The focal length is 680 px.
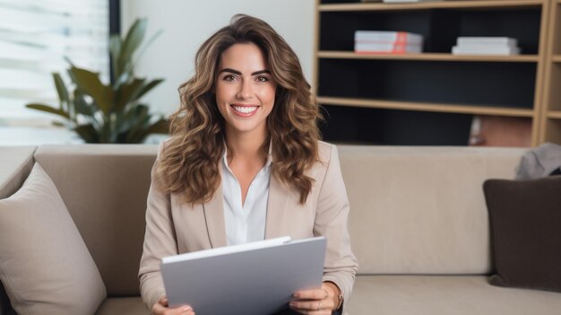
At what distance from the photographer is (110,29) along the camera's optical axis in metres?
4.55

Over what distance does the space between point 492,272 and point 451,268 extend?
0.45ft

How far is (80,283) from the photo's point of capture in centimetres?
164

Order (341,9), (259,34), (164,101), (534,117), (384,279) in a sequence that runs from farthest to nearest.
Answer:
(164,101) > (341,9) > (534,117) > (384,279) > (259,34)

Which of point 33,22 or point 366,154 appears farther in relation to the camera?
point 33,22

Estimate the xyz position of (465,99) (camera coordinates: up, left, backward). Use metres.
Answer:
(0.32, -1.03, -3.75)

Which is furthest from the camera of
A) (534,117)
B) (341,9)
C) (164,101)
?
(164,101)

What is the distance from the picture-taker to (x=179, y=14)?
457 centimetres

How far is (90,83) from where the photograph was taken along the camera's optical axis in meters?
3.53

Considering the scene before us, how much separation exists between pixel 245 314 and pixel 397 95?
9.18 feet

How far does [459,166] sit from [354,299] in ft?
1.83

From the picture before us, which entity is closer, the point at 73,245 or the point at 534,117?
the point at 73,245

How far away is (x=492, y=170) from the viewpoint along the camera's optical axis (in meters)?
2.15

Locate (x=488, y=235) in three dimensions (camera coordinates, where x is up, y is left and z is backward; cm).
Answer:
(-25, -66, -214)

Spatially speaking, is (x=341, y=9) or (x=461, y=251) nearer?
(x=461, y=251)

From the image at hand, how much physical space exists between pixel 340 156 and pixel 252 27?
0.64m

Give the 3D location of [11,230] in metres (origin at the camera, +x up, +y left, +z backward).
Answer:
(-0.16, 0.59, -1.50)

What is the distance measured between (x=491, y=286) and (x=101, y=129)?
2435 mm

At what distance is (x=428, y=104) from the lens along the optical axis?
351cm

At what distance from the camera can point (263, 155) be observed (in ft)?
5.55

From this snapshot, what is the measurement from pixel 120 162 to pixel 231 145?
423mm

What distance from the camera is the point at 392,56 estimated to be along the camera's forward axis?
3541mm

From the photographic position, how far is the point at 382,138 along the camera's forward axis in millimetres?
4152
